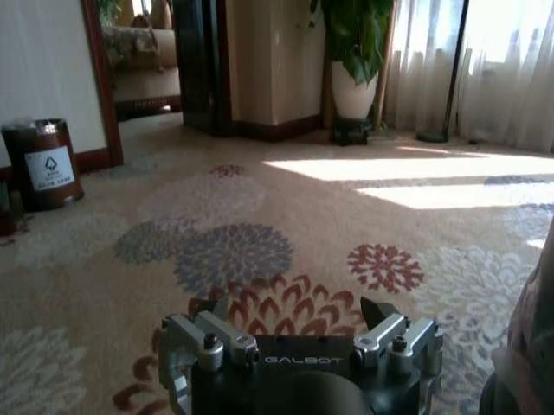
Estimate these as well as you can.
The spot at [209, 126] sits 2332 millimetres from the camera.
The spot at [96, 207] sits 1204 millimetres from the camera.
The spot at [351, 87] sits 1834 millimetres from the camera.
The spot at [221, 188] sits 1351 millimetres from the camera.
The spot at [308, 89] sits 2287 millimetres from the camera.
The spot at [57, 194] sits 1194 millimetres from the camera.
